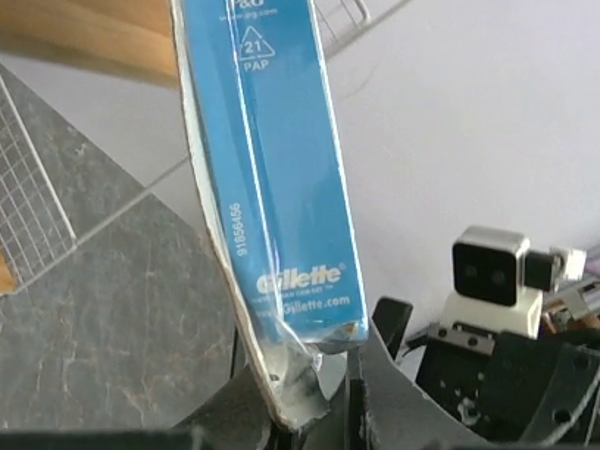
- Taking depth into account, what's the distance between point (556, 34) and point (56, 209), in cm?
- roughly 50.2 centimetres
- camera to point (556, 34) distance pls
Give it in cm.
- 58.5 centimetres, roughly.
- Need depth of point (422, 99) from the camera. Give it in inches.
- Somewhere near 24.9 inches.
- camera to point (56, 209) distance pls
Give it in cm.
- Close to 40.1 centimetres.
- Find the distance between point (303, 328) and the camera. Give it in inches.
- It's 3.3 inches away.
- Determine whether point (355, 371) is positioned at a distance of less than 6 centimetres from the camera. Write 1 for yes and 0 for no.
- 0
